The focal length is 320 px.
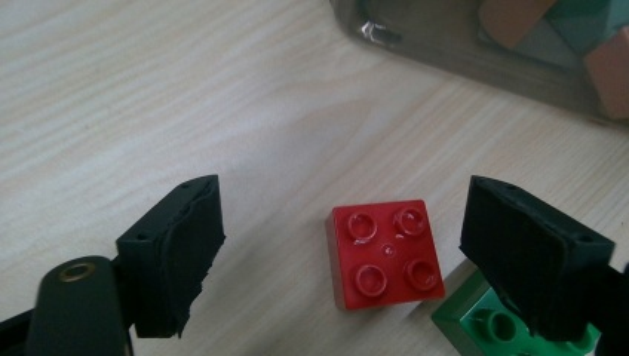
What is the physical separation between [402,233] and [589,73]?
125 mm

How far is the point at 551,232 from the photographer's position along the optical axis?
65 mm

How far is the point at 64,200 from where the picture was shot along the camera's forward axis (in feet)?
0.384

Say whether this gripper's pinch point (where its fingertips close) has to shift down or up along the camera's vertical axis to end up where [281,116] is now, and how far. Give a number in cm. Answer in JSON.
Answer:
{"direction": "up", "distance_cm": 3.4}

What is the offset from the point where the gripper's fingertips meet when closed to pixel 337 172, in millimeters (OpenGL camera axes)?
(0, 10, -16)

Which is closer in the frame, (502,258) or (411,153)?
(502,258)

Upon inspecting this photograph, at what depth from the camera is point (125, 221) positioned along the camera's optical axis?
11.7cm

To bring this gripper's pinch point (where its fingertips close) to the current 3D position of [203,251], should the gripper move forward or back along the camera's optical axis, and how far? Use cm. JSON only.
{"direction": "back", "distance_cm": 3.3}

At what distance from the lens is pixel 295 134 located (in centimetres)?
13.4

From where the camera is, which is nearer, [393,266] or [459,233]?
[393,266]

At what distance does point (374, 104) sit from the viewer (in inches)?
5.58

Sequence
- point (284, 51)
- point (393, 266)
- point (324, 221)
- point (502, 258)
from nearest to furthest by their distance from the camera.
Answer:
point (502, 258), point (393, 266), point (324, 221), point (284, 51)

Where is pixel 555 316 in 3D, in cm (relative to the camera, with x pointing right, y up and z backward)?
(4.9, -2.8, -6.5)

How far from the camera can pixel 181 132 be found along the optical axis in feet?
0.426

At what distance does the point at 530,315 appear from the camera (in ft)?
0.232

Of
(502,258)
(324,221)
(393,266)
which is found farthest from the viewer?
(324,221)

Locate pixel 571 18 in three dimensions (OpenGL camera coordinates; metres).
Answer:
(0.120, 0.074, -0.149)

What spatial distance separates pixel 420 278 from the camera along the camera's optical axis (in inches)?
4.04

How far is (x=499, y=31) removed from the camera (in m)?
0.153

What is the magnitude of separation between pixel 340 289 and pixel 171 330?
0.052 metres

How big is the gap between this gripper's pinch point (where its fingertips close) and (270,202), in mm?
28

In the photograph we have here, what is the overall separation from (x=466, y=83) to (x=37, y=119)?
0.601 feet

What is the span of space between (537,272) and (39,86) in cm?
18.2

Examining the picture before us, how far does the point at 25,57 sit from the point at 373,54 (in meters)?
0.150

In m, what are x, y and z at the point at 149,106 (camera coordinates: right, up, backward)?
(-0.068, 0.030, -0.133)

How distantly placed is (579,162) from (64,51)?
9.05 inches

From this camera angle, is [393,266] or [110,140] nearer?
[393,266]
